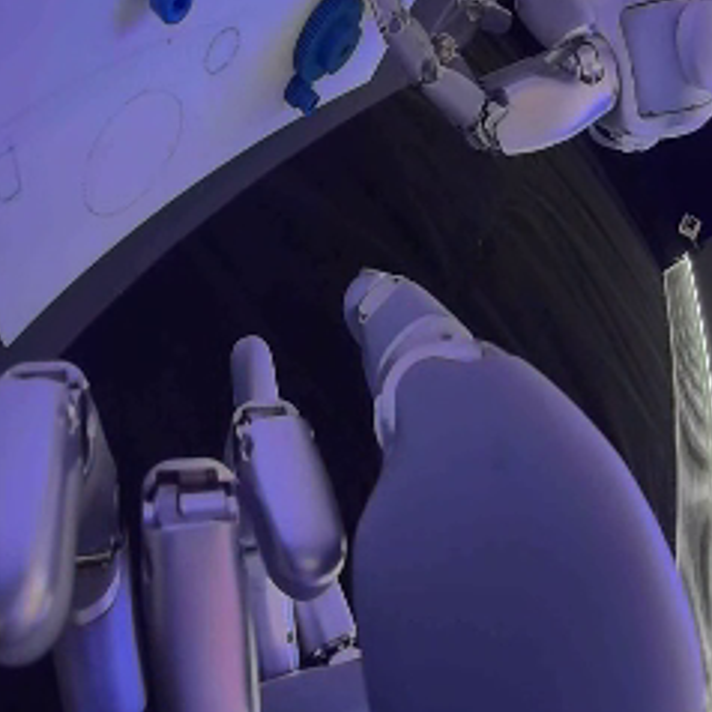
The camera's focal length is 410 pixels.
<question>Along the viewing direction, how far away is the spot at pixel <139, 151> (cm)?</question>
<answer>19.0 cm</answer>
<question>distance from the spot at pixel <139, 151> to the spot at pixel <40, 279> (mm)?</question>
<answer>74 mm</answer>
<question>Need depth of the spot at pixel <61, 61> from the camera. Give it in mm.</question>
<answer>111 mm</answer>
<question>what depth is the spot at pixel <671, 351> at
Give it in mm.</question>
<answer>2320 mm</answer>
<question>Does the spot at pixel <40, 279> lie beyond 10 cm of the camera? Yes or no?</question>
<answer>yes</answer>
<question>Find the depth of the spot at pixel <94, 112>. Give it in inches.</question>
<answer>5.6 in</answer>
